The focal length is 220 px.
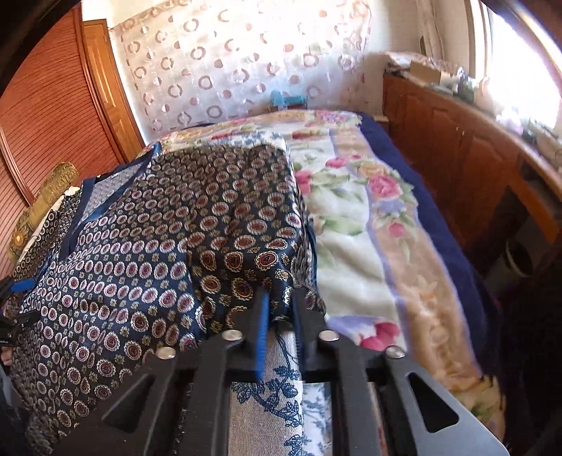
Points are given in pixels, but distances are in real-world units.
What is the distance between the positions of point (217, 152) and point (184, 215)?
12.3cm

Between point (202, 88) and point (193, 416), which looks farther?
point (202, 88)

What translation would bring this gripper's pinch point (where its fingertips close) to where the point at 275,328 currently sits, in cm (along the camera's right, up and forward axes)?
(-0.4, -2.2, 0.8)

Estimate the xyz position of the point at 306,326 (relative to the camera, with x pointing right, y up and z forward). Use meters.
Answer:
(0.011, -0.037, 0.088)

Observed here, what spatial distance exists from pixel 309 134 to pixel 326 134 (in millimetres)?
82

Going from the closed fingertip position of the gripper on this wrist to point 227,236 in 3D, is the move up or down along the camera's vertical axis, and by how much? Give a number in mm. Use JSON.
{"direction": "up", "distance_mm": 39}

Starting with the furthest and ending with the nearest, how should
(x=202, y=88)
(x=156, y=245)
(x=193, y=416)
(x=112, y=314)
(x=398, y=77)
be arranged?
(x=202, y=88)
(x=398, y=77)
(x=156, y=245)
(x=112, y=314)
(x=193, y=416)

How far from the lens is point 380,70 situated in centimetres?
134.4

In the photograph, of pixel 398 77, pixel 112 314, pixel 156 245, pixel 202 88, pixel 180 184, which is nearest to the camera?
pixel 112 314

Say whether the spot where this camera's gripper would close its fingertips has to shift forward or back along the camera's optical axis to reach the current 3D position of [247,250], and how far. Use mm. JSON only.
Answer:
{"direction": "forward", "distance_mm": 35}

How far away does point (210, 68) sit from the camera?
1439mm

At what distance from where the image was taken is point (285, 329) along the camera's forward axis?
137mm

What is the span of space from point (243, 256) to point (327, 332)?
0.096 metres

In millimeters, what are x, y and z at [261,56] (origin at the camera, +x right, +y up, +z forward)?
(-159, 1598, 1386)

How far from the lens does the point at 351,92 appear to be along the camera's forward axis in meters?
1.550

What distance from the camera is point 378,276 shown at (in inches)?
15.70

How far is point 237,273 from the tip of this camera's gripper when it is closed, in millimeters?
44

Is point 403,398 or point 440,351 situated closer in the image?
point 403,398

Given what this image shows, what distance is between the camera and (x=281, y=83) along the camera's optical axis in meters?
1.578

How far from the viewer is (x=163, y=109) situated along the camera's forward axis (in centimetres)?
169.4

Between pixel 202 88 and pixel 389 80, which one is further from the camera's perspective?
pixel 202 88

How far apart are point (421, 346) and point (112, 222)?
524 mm

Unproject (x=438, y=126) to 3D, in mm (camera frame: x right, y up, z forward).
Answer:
(959, 688, 914)

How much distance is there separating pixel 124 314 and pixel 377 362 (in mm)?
176

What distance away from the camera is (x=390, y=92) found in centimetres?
137.2

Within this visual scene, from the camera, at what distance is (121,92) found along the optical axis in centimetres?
136.4

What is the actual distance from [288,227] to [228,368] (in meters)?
0.133
